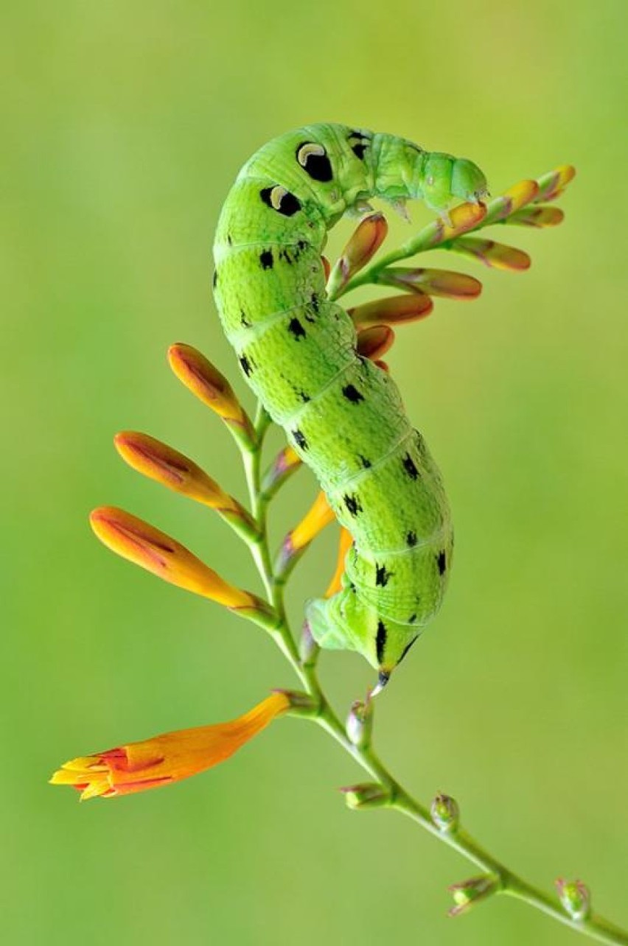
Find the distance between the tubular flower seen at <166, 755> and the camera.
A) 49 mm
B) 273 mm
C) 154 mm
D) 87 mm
C) 154 mm
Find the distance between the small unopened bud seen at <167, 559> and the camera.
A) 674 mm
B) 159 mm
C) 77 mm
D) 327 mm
B) 159 mm
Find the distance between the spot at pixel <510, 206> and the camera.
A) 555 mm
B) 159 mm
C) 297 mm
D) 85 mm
B) 159 mm
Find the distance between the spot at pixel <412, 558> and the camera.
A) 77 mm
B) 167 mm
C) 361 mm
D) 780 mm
B) 167 mm
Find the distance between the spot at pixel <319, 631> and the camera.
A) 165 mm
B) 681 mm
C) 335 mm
A) 165 mm
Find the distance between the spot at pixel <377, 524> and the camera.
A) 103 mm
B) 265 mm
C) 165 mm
C) 165 mm
